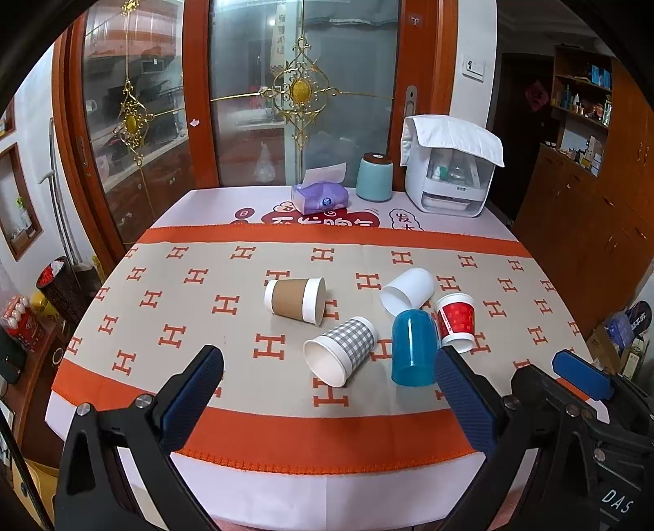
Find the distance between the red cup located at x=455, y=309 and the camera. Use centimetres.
Estimated at 35.2 centimetres.
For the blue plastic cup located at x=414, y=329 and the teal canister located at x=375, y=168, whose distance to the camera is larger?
The teal canister, it's more distant.
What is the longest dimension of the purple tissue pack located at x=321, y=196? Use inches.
Roughly 6.2 inches.
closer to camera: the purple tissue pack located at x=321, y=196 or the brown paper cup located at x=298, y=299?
Should be the brown paper cup.
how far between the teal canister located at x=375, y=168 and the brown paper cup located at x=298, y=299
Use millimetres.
Straight line: 498 millimetres.
